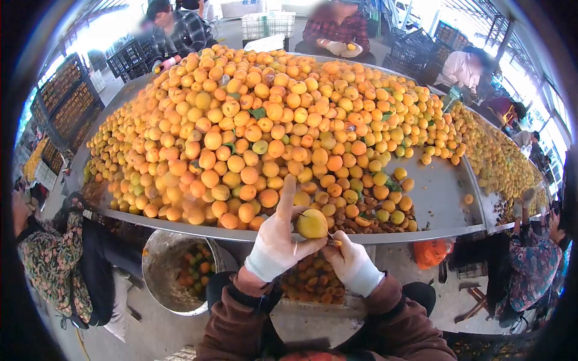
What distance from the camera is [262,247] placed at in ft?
0.875

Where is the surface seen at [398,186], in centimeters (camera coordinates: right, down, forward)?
(31.7, -1.7, 51.6)

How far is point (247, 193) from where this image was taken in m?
0.453

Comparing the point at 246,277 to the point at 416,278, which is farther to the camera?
the point at 416,278

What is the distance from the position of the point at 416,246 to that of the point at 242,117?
99.8cm

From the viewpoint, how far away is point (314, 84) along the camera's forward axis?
0.488 metres

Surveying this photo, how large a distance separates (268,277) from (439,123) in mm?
856

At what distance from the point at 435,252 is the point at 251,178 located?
87.4 centimetres

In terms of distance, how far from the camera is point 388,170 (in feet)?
2.022

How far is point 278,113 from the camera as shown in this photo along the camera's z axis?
452 millimetres

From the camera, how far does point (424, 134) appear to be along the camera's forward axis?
61.2cm

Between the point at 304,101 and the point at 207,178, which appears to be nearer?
the point at 207,178

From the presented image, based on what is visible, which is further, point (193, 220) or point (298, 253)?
point (193, 220)

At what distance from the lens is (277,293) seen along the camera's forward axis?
1.070 feet

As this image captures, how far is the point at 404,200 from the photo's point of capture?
501 millimetres

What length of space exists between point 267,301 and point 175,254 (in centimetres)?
58.5

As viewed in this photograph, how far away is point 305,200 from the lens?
494 mm

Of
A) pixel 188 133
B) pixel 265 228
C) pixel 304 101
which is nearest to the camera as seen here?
pixel 265 228

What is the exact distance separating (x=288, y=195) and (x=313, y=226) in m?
0.069

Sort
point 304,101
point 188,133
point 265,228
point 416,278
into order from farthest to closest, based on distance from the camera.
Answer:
point 416,278, point 304,101, point 188,133, point 265,228

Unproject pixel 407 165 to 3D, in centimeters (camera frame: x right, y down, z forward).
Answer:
(44.2, -10.5, 63.7)

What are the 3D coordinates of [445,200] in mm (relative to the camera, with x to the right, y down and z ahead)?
(560, 32, 527)

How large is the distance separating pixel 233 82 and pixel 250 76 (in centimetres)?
5.5
